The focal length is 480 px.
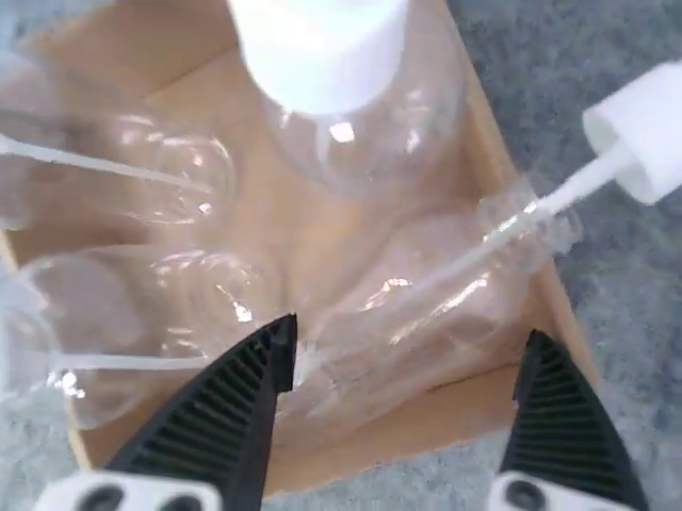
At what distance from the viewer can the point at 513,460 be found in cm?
8.6

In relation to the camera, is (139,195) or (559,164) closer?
(559,164)

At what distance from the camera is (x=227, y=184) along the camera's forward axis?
0.739 feet

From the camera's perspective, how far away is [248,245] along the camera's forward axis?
0.223m

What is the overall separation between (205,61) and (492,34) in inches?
5.09

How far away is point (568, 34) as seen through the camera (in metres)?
0.175

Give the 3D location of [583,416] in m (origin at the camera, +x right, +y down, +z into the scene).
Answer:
(0.045, 0.031, 0.094)

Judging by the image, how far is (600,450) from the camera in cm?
8.5

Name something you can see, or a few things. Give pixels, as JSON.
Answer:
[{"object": "bottle", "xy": [425, 287]}]

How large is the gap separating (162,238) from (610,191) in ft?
0.635

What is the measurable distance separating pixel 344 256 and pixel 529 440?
127 millimetres

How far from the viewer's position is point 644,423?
0.162 metres

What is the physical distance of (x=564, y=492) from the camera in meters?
0.074

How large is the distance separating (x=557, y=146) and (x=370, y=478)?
149 mm

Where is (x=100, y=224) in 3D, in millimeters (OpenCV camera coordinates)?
(-118, -15, 229)

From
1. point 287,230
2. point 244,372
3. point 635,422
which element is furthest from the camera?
point 287,230

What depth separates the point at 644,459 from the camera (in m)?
0.163

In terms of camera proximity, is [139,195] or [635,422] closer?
[635,422]
